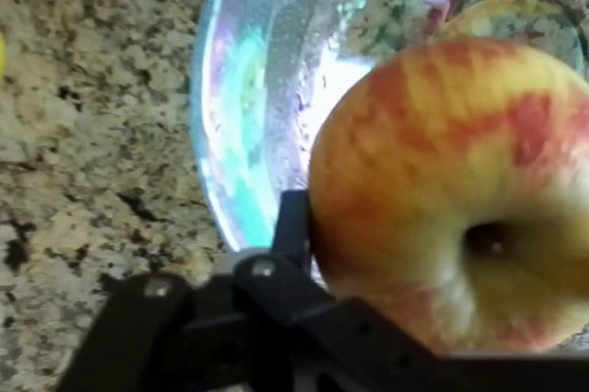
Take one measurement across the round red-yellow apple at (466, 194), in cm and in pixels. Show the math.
Actual size ≈ 7.9 cm
Opposite edges: (382, 64), (563, 342)
Apparent size = √((563 − 382)² + (342 − 64)²) = 332 px
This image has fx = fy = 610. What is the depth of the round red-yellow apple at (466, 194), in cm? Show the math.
Depth = focal length × actual size / apparent size = 610 × 7.9 / 332 = 14.5 cm
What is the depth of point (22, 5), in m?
0.32
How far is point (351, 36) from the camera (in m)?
0.33
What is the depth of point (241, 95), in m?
0.26
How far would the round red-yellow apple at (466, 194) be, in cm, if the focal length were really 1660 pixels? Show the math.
Depth = focal length × actual size / apparent size = 1660 × 7.9 / 332 = 39.5 cm
